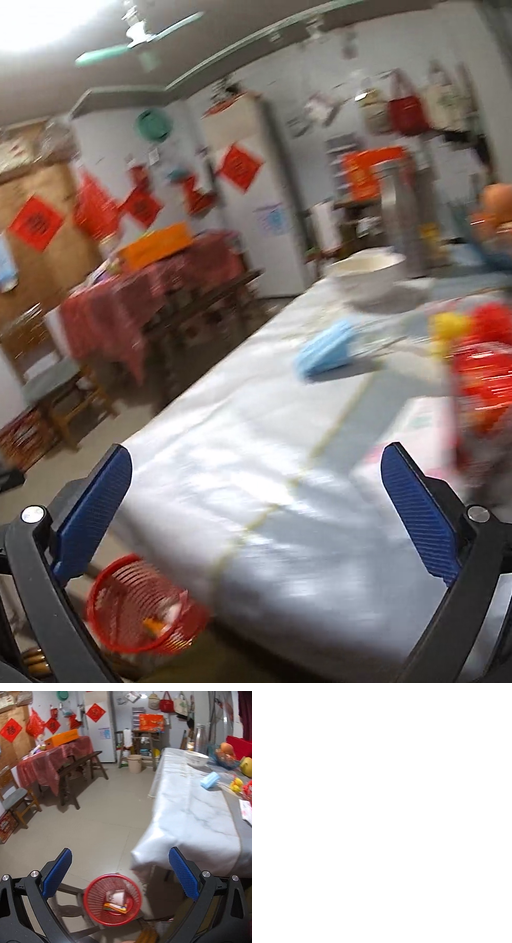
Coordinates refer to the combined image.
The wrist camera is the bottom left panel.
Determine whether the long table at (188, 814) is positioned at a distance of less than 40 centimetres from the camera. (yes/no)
Yes

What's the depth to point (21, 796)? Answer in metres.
Approx. 0.977 metres

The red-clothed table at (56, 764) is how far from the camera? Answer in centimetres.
Approx. 101.1 centimetres

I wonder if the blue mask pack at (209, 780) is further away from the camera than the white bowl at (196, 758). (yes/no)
No

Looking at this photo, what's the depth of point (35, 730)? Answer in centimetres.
Approx. 111.3 centimetres

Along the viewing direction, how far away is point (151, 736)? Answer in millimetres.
Approx. 1714 millimetres

